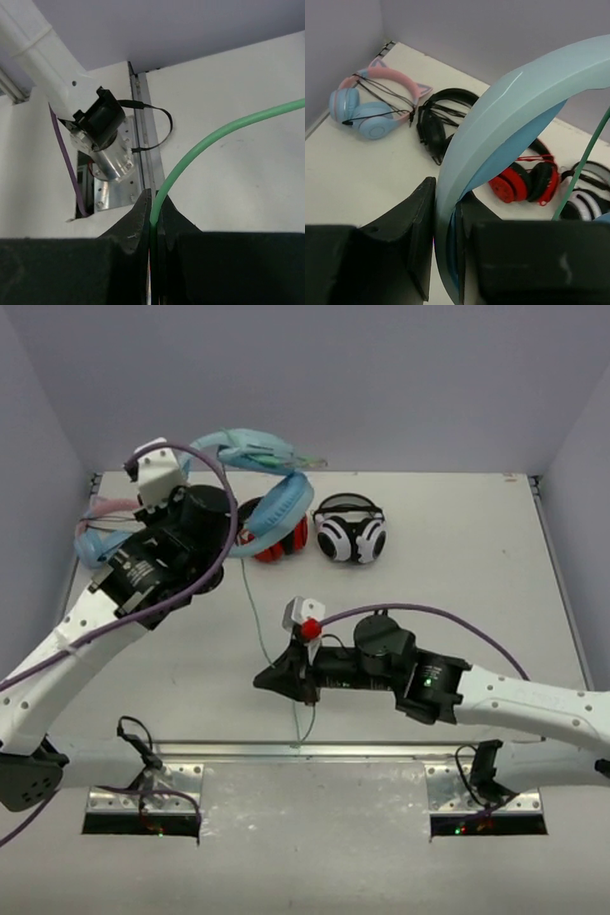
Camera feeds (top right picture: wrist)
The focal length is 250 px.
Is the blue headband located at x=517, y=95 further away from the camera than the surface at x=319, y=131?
No
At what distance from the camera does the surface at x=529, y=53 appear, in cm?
The surface at x=529, y=53 sits 57cm from the camera.
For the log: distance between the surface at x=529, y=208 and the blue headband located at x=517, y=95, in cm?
As the crow flies, the surface at x=529, y=208 to the blue headband located at x=517, y=95 is 50cm.
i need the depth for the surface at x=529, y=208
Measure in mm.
The range from the camera to the surface at x=529, y=208 is 545mm.
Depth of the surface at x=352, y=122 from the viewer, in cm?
The distance between the lens and the surface at x=352, y=122 is 50cm.
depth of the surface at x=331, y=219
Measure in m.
The estimated depth of the surface at x=331, y=219 from the camera is 0.47m.
